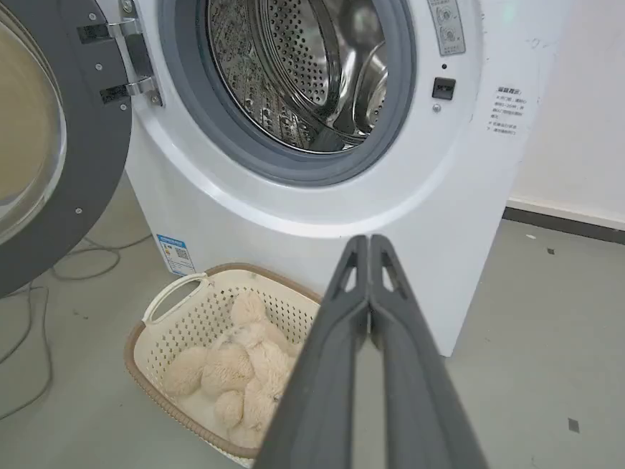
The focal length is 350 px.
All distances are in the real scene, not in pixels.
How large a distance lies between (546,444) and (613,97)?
0.690 meters

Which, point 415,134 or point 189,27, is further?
point 189,27

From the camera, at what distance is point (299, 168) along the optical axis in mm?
520

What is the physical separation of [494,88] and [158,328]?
563 mm

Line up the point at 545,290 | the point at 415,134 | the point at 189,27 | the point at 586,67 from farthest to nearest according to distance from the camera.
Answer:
1. the point at 545,290
2. the point at 586,67
3. the point at 189,27
4. the point at 415,134

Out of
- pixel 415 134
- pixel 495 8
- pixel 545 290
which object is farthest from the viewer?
pixel 545 290

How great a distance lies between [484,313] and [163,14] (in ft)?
2.474

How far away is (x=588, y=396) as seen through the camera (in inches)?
21.73

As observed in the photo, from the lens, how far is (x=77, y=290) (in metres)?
0.843

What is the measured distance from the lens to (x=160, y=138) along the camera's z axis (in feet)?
1.905

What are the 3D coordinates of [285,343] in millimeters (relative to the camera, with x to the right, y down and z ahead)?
(-42, 179, 589)

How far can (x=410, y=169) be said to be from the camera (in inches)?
17.13

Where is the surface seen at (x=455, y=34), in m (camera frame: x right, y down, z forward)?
(0.141, -0.199, 0.326)

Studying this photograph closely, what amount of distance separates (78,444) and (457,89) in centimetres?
73.5

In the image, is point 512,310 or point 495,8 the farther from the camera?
point 512,310

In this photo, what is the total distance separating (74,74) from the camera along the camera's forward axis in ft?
1.467

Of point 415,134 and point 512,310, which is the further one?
point 512,310

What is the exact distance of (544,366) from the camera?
1.984 ft

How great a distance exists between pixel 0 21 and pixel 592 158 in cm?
103.1

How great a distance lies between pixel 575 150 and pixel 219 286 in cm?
82.9

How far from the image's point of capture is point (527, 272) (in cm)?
78.2

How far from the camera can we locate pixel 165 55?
1.614ft

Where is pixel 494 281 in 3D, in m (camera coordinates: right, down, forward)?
(0.424, 0.111, 0.772)
